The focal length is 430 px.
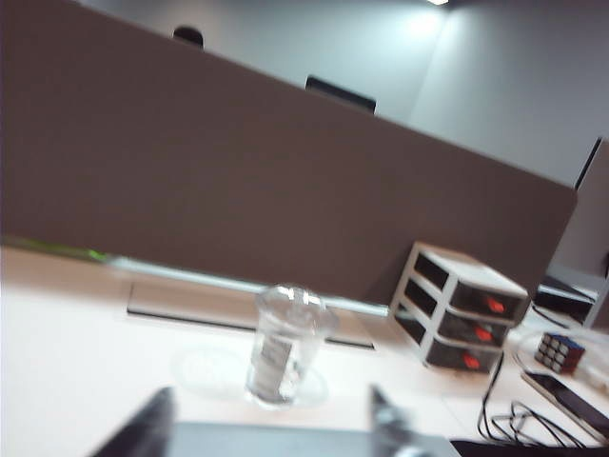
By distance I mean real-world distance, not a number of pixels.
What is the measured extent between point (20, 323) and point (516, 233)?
813mm

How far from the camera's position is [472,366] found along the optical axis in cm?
68.8

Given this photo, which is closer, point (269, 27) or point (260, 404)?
point (260, 404)

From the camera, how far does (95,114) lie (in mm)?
583

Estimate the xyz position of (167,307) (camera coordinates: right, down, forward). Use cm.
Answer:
(-20.1, 10.9, 60.3)

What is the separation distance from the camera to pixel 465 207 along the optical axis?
793 mm

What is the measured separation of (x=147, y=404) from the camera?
0.416 meters

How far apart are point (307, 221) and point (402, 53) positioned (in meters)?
3.877

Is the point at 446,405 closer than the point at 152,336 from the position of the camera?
No

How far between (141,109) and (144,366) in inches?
13.43

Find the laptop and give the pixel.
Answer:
(295, 444)

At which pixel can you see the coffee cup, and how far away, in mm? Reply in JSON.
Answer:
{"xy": [283, 347], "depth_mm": 443}

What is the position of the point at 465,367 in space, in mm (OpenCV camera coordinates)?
(245, 221, 694)

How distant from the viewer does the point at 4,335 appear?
0.440m

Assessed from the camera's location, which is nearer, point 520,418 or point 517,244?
point 520,418

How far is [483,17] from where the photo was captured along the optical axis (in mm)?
3801

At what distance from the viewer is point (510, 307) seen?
26.78 inches

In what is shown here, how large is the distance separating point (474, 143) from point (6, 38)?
145.02 inches

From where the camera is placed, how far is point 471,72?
12.614 ft
